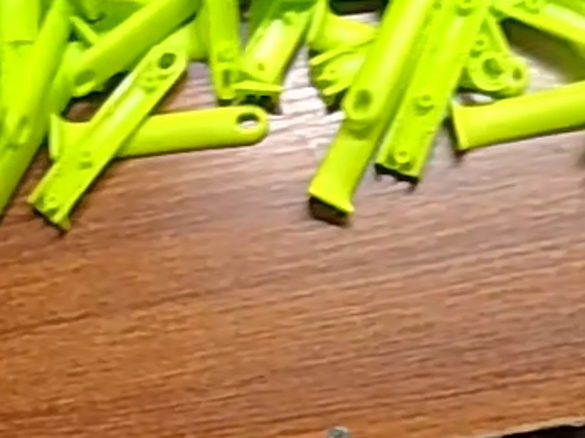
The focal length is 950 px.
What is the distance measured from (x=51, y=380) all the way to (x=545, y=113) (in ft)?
0.619

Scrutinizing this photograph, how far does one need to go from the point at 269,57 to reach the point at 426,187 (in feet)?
0.232

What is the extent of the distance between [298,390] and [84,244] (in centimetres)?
9.1

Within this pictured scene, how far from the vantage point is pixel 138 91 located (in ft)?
1.103

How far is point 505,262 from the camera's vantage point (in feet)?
1.077

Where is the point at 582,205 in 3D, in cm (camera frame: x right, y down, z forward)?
(9.6, -0.4, 33.2)

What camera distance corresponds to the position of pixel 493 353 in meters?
0.321

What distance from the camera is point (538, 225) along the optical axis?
331mm

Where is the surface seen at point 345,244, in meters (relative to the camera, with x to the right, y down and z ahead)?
(0.018, 0.009, 0.330)

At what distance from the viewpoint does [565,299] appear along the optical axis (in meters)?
0.324

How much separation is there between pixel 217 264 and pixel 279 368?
0.042 m

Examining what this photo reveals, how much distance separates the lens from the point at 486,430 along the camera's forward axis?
0.316 m

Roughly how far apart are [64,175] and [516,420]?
0.565ft

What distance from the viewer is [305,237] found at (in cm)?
33.1

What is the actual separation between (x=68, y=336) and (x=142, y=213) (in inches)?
1.99

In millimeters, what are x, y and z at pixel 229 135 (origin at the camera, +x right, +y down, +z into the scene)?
(-23, -30, 339)

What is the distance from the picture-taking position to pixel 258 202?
13.19 inches

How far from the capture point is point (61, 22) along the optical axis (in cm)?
33.2
